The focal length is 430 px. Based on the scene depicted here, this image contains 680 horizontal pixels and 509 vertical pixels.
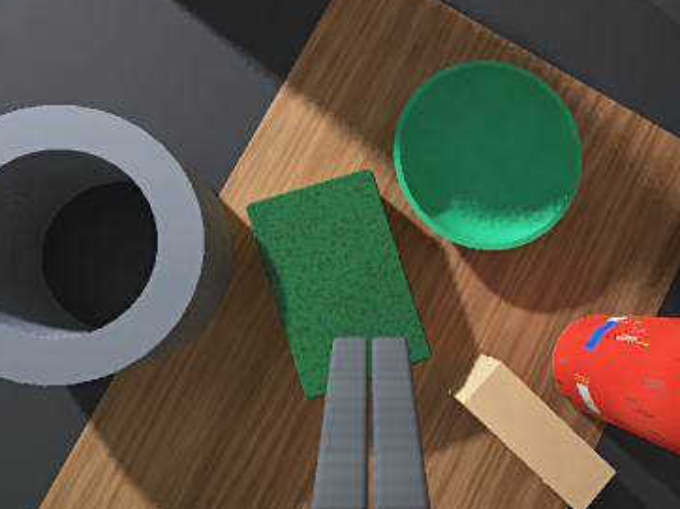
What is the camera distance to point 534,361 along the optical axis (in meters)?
0.22

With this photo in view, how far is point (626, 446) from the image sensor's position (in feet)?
0.71

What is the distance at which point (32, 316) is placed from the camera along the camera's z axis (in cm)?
20.1

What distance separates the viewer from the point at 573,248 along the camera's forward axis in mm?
228

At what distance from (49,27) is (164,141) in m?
0.08

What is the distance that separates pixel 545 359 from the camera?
8.70 inches

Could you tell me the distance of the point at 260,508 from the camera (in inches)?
8.45

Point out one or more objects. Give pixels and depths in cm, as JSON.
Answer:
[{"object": "sponge", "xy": [335, 273], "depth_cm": 20.1}, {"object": "block", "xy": [532, 432], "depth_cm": 18.8}, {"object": "bowl", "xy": [487, 154], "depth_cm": 23.0}]

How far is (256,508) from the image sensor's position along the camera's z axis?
215 millimetres

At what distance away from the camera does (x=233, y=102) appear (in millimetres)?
239

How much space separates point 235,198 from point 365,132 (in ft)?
0.25

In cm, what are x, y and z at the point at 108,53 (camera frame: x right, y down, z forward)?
(-11.9, -10.3, 24.3)

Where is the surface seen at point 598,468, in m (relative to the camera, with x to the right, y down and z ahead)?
(0.122, 0.101, 0.186)
